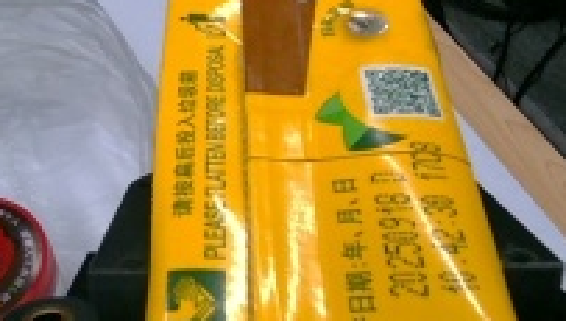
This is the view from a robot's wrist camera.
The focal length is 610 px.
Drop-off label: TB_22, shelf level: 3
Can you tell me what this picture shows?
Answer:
A yellow drink carton with Chinese and English printing fills the middle of the view, with clear plastic and a round red object to the left and dark cables at the upper right.
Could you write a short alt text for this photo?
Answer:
Close-up of a carton with printed text and a QR code, held near a black gripper.
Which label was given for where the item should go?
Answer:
The drop-off label is TB_22.
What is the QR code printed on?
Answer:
The yellow carton
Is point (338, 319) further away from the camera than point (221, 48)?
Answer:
no
